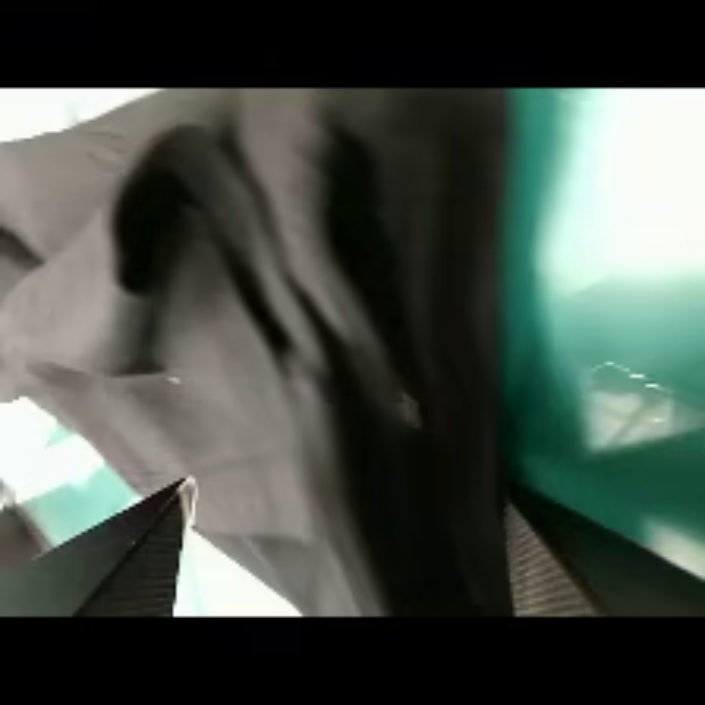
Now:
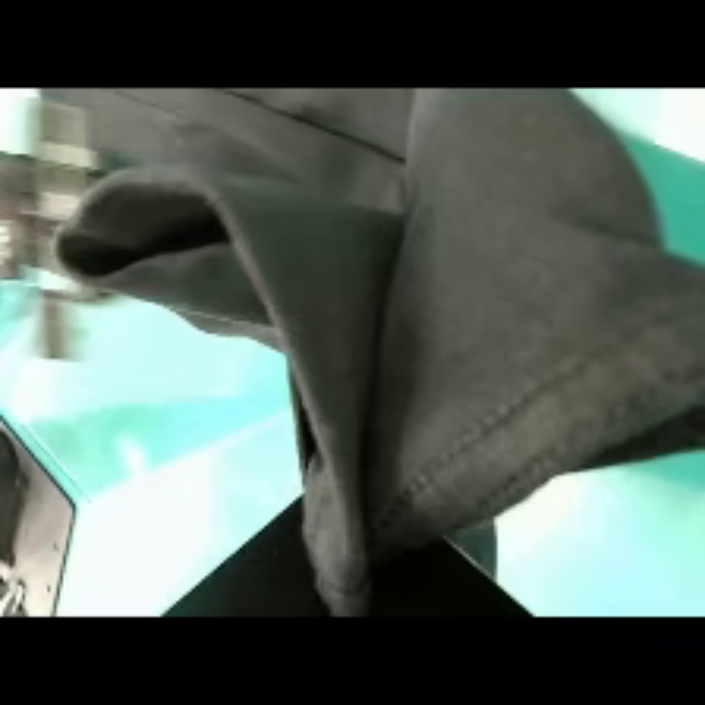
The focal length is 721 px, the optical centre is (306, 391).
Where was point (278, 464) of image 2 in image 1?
[93, 499]
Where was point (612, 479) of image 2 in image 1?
[210, 464]
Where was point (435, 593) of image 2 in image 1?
on the gripper
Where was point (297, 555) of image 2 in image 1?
on the gripper
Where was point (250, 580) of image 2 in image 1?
on the gripper
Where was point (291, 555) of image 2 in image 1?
on the gripper
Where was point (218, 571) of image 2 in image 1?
on the gripper
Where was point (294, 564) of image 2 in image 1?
on the gripper
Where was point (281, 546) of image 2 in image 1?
on the gripper
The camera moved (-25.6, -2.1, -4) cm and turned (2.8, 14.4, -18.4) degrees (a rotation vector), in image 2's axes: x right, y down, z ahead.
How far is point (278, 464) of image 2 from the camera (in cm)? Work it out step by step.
Same point in image 1: (93, 499)
Lens distortion: small
Corrected for the turn = (93, 499) rotated by (-2.8, -14.4, 18.4) degrees = (-158, 436)
Parallax in x = -158 - 278 = -436 px
Pixels from centre = -158 - 306 = -464 px
Depth = (focal length * move right - pixels from centre * move ahead) / parallax = (721 * (-25.6) - (-464) * (-4)) / (-436) = (-18457.6 - 1856) / (-436) = -20313.6 / (-436) = 46.6 cm
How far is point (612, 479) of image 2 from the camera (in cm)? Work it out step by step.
Same point in image 1: (210, 464)
Lens distortion: small
Corrected for the turn = (210, 464) rotated by (-2.8, -14.4, 18.4) degrees = (-9, 439)
Parallax in x = -9 - 612 = -621 px
Pixels from centre = -9 - 306 = -315 px
Depth = (focal length * move right - pixels from centre * move ahead) / parallax = (721 * (-25.6) - (-315) * (-4)) / (-621) = (-18457.6 - 1260) / (-621) = -19717.6 / (-621) = 31.8 cm
